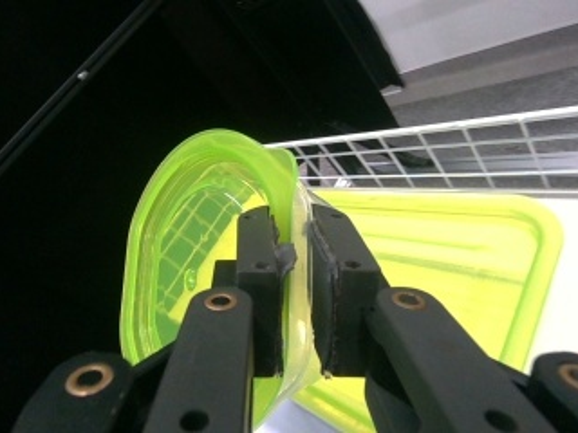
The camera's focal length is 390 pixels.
Prompt: whats closer to the camera the spot at pixel 344,98 or the spot at pixel 423,332
Response: the spot at pixel 423,332

Prompt: whats closer to the camera the spot at pixel 336,244 or the spot at pixel 2,98
Response: the spot at pixel 336,244

Prompt: whats closer to the camera the spot at pixel 67,184 or the spot at pixel 447,222
Response: the spot at pixel 447,222

Prompt: How far back from the lens is the spot at pixel 87,26? A rough figure will do.
Response: 104cm

